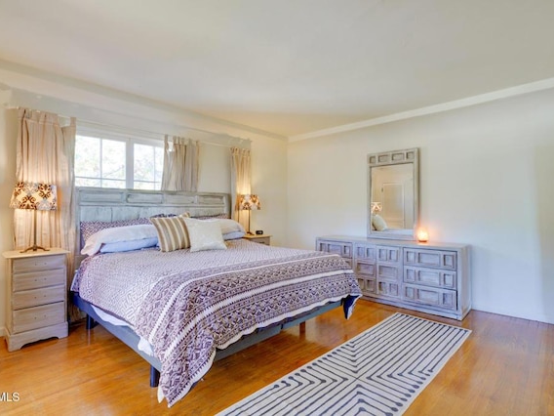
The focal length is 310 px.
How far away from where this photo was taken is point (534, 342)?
2.75 metres

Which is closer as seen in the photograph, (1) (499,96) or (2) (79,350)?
(2) (79,350)

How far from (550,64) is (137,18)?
362cm

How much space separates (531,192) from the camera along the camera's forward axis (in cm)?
335

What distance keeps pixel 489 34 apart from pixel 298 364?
9.79 feet

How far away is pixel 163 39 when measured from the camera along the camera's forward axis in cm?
256

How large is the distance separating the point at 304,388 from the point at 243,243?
2.04m

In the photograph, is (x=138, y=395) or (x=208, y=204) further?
(x=208, y=204)

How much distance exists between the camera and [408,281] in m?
3.80

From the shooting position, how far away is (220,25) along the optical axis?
2.35 metres

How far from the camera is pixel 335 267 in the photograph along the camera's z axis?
9.66 ft

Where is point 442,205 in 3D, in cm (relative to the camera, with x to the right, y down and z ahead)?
(220, -3, 402)

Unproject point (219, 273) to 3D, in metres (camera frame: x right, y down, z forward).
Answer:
(-0.40, 0.46, 2.19)

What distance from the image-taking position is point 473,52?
103 inches

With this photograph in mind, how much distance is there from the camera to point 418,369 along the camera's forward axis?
2.32 m

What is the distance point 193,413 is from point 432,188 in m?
3.74

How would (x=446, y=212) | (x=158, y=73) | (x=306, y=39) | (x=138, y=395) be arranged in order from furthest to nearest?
(x=446, y=212) → (x=158, y=73) → (x=306, y=39) → (x=138, y=395)

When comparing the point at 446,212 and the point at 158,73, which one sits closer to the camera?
the point at 158,73

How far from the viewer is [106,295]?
8.33 ft

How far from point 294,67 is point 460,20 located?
142cm

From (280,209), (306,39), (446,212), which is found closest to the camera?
(306,39)

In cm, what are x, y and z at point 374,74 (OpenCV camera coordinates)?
(99, -135, 310)

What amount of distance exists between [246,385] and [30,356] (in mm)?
1885
